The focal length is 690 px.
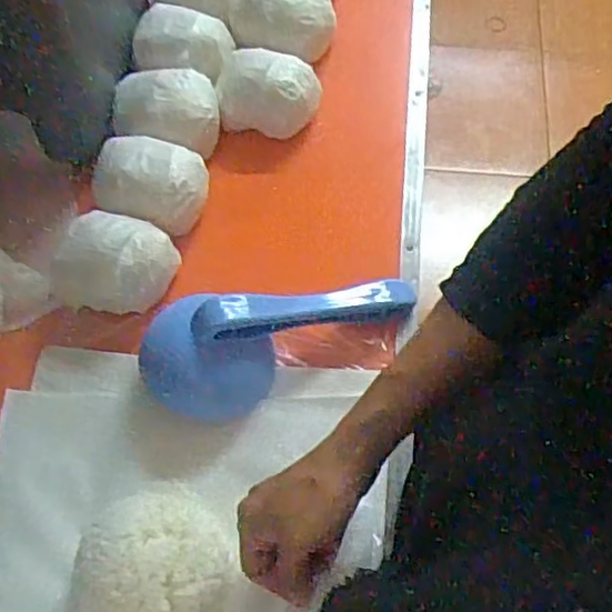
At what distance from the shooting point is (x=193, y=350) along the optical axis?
470mm

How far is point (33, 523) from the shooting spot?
473 mm

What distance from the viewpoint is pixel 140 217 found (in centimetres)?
55.0

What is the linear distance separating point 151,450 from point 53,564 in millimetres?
98

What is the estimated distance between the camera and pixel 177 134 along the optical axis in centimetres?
57.7

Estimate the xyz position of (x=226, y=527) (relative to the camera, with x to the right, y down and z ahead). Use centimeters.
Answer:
(-5.2, 14.4, 44.8)

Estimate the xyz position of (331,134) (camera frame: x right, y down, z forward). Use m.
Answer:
(0.023, -0.152, 0.625)

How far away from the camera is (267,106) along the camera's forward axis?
59.3 cm

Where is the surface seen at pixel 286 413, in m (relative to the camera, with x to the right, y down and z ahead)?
(-0.014, 0.076, 0.490)

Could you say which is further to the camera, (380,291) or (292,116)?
(292,116)

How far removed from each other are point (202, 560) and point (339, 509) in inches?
4.16

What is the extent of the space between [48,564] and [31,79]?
14.82 inches

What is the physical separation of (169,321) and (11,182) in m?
0.185

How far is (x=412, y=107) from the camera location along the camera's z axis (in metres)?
0.635

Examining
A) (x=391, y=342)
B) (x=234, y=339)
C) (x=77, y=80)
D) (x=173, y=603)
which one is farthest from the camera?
(x=77, y=80)

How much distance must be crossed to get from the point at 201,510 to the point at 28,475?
0.136m

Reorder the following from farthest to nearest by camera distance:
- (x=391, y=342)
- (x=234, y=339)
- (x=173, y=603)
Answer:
(x=391, y=342)
(x=234, y=339)
(x=173, y=603)

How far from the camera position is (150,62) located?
0.604 m

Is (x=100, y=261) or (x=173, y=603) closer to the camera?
(x=173, y=603)

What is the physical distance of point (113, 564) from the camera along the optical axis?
16.19 inches

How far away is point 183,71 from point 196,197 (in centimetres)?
11.8

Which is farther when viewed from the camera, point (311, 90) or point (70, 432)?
point (311, 90)

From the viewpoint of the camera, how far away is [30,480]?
0.488 m
